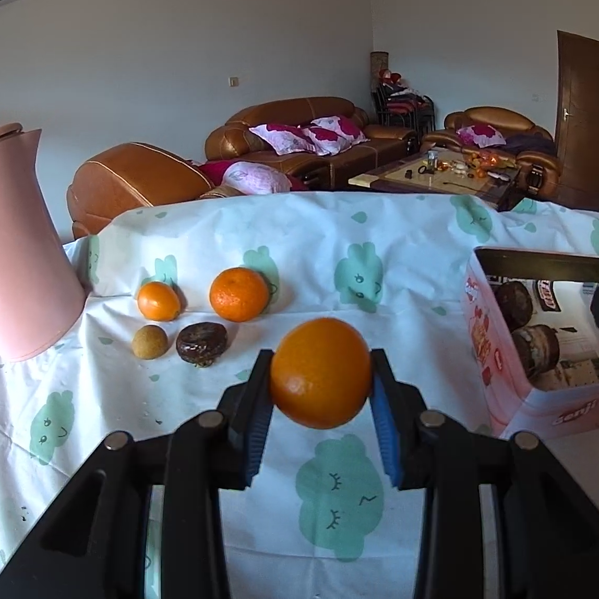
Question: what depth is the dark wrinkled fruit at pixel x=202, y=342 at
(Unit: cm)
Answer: It's roughly 20.4 cm from the lens.

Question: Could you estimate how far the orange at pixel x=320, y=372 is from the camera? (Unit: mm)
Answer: Estimated at 97 mm.

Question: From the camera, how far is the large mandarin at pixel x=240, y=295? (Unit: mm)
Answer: Looks like 241 mm.

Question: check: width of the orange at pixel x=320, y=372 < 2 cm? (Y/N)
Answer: N

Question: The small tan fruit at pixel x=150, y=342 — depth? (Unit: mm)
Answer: Estimated at 211 mm.

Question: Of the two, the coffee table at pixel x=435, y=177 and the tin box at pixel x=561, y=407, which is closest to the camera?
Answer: The tin box is nearer the lens.

